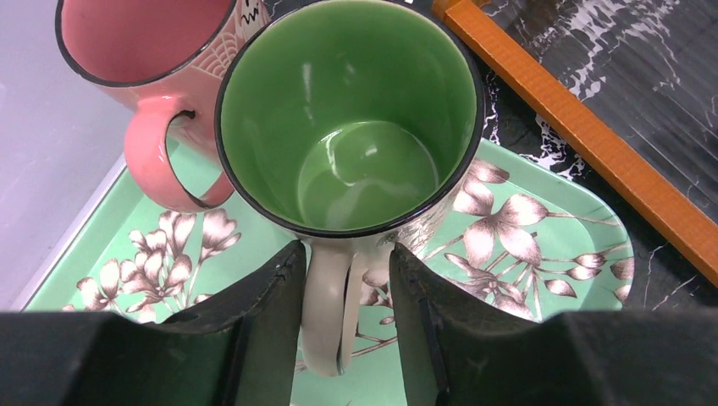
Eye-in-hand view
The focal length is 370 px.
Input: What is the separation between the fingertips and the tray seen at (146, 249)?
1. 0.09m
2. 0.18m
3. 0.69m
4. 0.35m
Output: 2.
